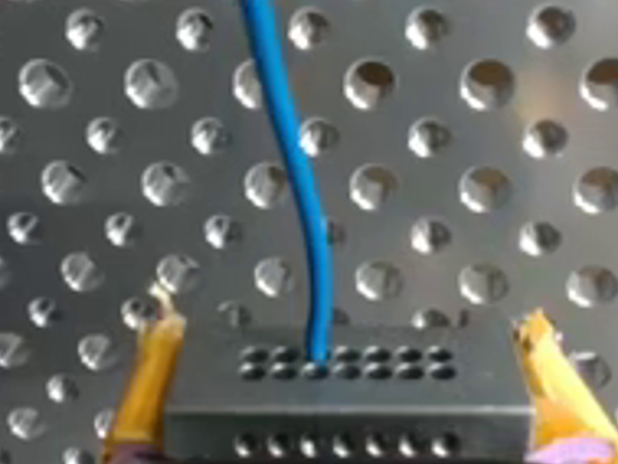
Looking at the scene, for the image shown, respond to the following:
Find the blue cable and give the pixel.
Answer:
(276,76)

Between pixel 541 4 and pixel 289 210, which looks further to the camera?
pixel 289 210

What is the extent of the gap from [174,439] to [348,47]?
8.2cm

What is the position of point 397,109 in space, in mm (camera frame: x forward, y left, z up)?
(173, -16, 22)

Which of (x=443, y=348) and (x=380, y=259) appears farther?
(x=380, y=259)

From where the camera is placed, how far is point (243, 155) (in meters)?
0.181

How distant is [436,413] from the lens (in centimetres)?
10.9

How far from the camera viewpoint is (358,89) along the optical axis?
174 mm

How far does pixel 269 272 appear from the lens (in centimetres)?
19.6

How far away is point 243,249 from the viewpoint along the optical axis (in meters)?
0.192

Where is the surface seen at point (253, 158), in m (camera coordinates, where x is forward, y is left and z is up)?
(0.182, 0.010, 0.014)

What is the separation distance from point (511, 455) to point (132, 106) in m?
0.101

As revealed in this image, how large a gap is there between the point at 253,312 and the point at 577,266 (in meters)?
0.064

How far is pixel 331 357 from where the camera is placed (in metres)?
0.119

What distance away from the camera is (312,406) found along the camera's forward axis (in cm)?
11.0

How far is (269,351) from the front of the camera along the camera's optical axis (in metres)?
0.121

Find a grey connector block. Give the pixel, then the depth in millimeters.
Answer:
(344, 403), 110 millimeters

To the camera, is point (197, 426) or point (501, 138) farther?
point (501, 138)

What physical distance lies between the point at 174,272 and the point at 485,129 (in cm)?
6.9
